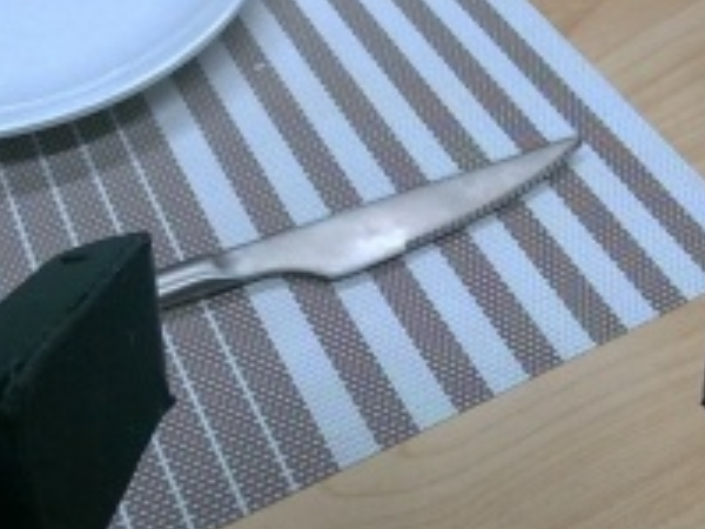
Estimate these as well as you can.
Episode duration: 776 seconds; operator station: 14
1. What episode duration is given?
776 seconds
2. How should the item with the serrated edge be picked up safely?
Grip it by the handle and keep clear of the serrated blade.
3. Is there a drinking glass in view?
No, none is visible.
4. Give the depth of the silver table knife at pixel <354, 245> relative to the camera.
roughly 22.3 cm
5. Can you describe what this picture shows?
A metal knife lies on a striped placemat on a wooden surface, with part of a white plate at the top left and a dark block-like object at the lower left.
